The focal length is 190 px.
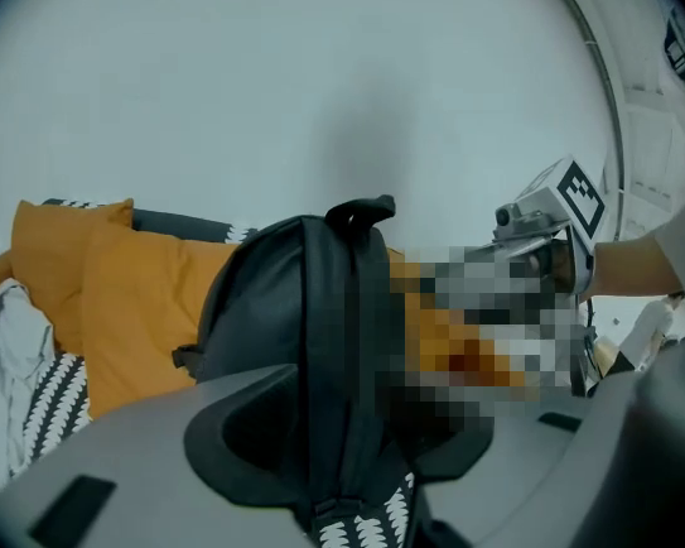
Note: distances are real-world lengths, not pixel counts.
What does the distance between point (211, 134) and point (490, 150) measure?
0.912 m

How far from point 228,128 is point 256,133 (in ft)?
0.243

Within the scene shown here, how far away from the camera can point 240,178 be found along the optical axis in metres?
0.438

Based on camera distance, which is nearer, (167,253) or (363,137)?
(167,253)

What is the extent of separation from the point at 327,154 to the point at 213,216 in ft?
1.166

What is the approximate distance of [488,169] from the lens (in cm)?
57.3

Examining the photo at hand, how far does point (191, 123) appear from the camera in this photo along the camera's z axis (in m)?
0.330

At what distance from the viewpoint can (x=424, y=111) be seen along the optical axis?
1.447ft

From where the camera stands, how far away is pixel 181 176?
1.264ft

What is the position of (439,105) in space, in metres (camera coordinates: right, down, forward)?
(0.299, -0.521, 0.435)

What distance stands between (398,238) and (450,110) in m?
0.466

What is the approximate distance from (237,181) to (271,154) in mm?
114

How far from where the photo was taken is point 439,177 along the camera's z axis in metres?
0.553

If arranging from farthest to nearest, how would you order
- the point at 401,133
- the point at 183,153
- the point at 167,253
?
the point at 401,133
the point at 183,153
the point at 167,253

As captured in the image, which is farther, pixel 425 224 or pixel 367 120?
pixel 425 224

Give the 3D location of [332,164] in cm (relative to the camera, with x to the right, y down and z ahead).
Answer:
(-2.7, -29.6, 47.5)

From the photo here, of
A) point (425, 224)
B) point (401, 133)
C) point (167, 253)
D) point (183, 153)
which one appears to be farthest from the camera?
point (425, 224)

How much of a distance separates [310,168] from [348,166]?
0.104 meters

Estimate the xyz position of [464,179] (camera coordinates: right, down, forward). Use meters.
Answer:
(0.438, -0.338, 0.574)

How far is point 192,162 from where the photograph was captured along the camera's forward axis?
1.244ft

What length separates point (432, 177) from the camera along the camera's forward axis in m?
0.548

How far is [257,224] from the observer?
50.5 centimetres
